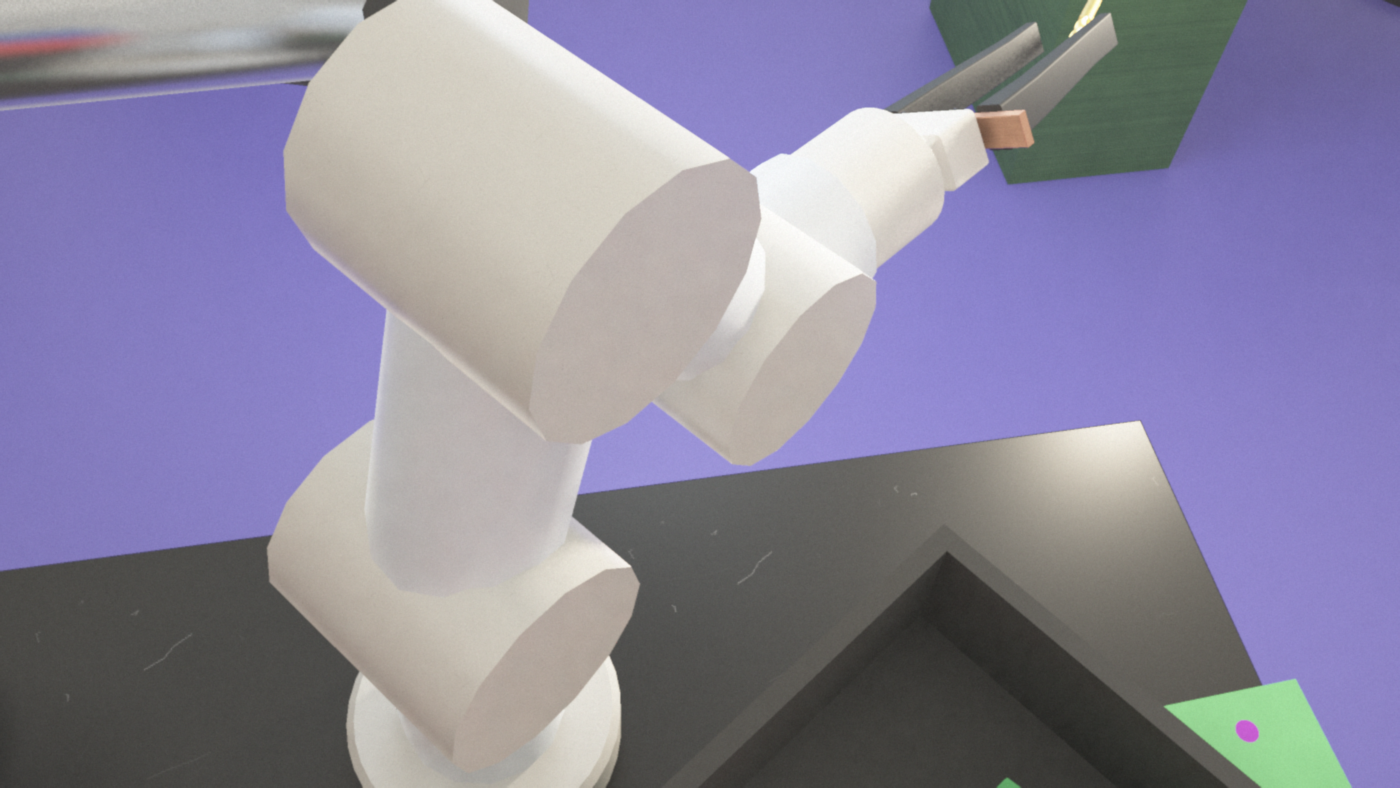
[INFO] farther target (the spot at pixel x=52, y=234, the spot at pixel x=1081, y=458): spot at pixel x=52, y=234
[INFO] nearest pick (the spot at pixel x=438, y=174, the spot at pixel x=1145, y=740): spot at pixel x=438, y=174
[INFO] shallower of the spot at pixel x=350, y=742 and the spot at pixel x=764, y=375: spot at pixel x=764, y=375
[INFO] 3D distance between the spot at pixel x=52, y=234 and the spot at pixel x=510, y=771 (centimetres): 135.2
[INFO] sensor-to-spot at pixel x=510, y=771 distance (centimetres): 59.7
